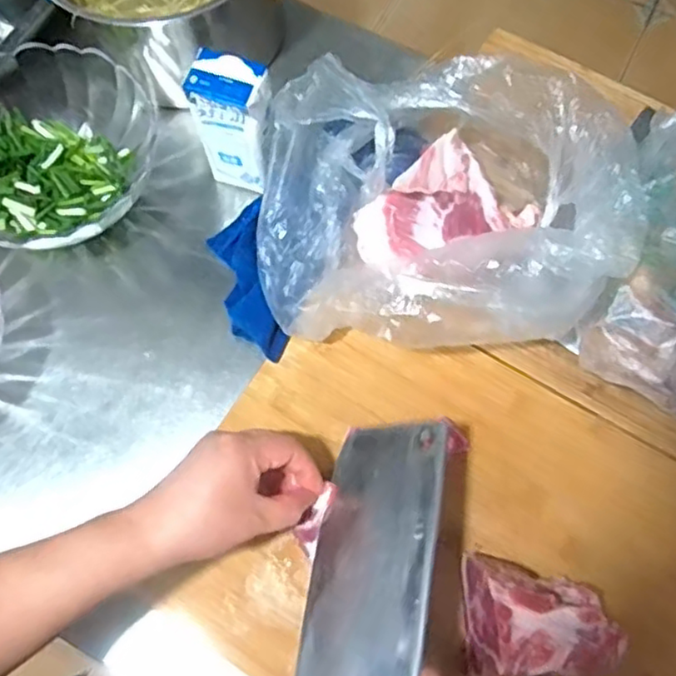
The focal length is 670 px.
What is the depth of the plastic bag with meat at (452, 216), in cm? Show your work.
Edges: (257, 220), (648, 220)
Physical span ≈ 30.2 cm
Apparent span = 648 - 257 = 391 px
Depth = focal length · physical span / apparent span = 670 · 30.2 / 391 = 51.7 cm
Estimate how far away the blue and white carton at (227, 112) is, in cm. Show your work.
Edges: (225, 53), (221, 182)
Physical span ≈ 10.8 cm
Apparent span = √((225 - 221)² + (182 - 53)²) = 129 px
Depth = focal length · physical span / apparent span = 670 · 10.8 / 129 = 56.1 cm
